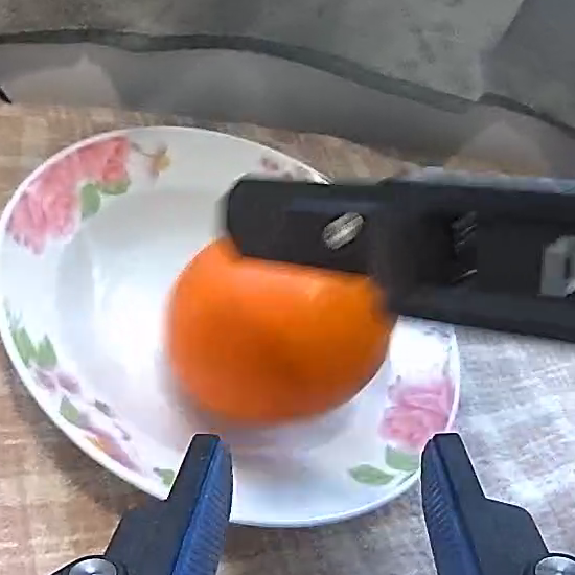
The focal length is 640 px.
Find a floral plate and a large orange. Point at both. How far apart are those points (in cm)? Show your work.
Floral plate: pixel (95, 235), depth ~ 23.3 cm
Large orange: pixel (265, 339), depth ~ 17.5 cm
Gap in the image plane ~ 7.9 cm
Depth gap = 23.3 - 17.5 = 5.8 cm
Straight-line distance = sqrt(gap in the image plane**2 + depth gap**2) = sqrt(7.9**2 + 5.8**2) = 9.8 cm
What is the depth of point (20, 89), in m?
0.306
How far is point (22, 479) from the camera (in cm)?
17.6
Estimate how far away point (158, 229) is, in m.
0.259
